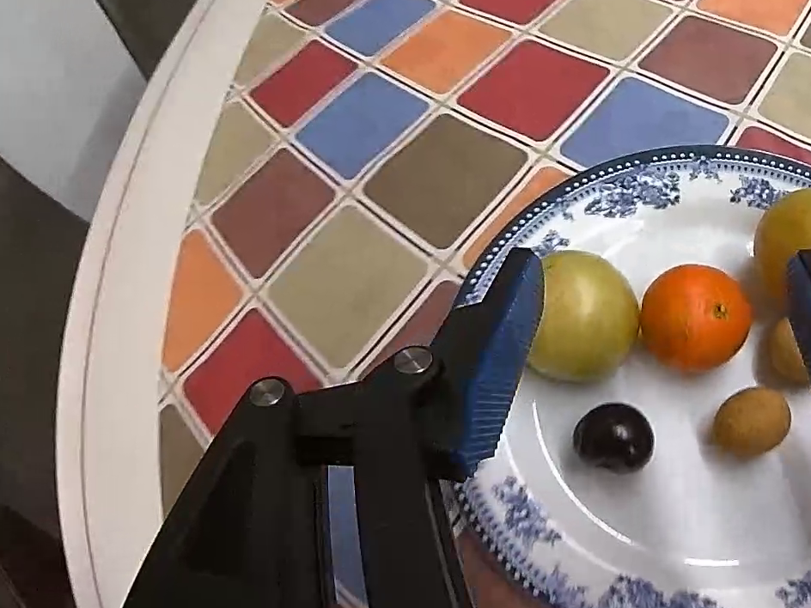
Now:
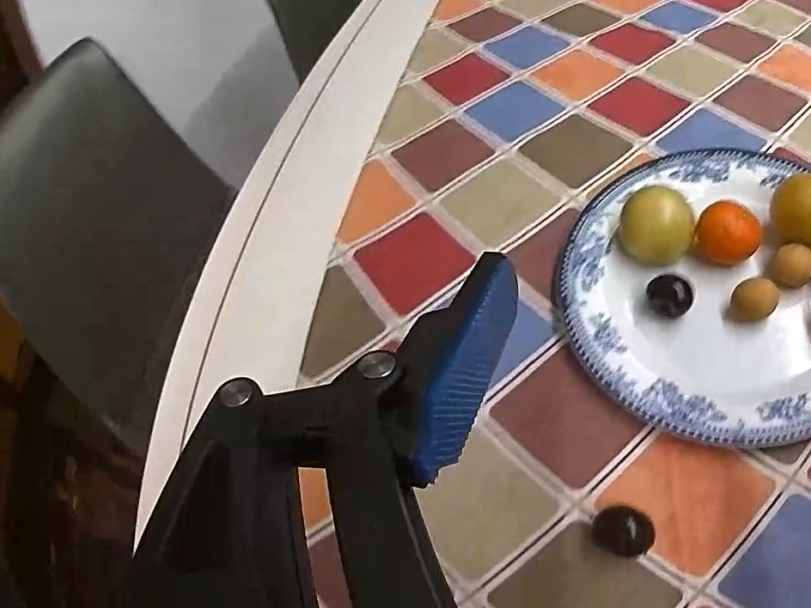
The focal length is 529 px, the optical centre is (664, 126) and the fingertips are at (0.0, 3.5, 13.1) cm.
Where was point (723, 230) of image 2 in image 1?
[687, 315]
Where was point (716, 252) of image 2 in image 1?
[679, 354]
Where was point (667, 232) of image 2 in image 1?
[593, 334]
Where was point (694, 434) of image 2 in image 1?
out of view
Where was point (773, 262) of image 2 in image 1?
[770, 345]
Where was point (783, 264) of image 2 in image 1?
[789, 352]
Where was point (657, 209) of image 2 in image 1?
[573, 299]
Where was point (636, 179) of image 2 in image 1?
[537, 220]
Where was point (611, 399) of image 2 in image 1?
out of view
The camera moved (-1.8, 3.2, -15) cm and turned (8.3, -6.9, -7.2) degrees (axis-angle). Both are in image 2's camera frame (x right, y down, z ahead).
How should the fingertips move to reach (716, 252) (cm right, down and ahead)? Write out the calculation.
In image 1: (679, 354)
Lens distortion: small
Without the rotation = (679, 354) rotated by (-8.3, 6.9, 7.2) degrees = (710, 458)
Disparity in y = 458 - 252 = 206 px
Pixels from centre = 458 - 126 = 332 px
Depth = (focal length * move down - pixels from centre * move ahead) / disparity = (529 * 3.2 - 332 * (-15)) / 206 = (1692.8 - (-4980)) / 206 = 6672.8 / 206 = 32.4 cm
Right of the camera: about 3.2 cm
Down from the camera: about 7.9 cm
Offset = (right, down, depth) - fingertips = (3.2, 7.9, 32.4) - (0.0, 3.5, 13.1) = (3.2, 4.4, 19.3) cm
If I closed now, would that point be between the fingertips? no
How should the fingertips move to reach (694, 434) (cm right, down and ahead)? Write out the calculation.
In image 1: out of view, so can't triangulate
Depth: about 23.2 cm
Right of the camera: about 1.5 cm
Down from the camera: about 15.4 cm
Offset = (right, down, depth) - fingertips = (1.5, 15.4, 23.2) - (0.0, 3.5, 13.1) = (1.5, 11.9, 10.1) cm
If I closed now, would that point be between the fingertips? no
